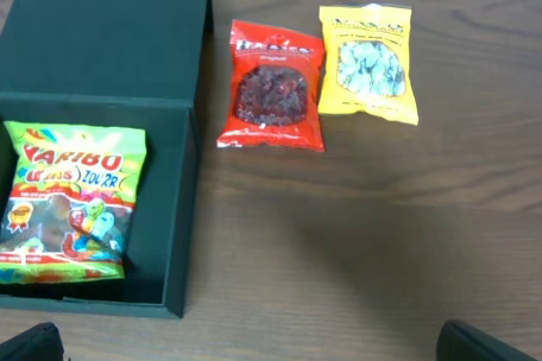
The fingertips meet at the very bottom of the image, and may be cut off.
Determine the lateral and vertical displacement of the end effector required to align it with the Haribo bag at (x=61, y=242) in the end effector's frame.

Left 16.7 cm, then down 10.0 cm.

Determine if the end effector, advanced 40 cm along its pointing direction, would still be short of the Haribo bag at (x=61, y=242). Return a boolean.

False

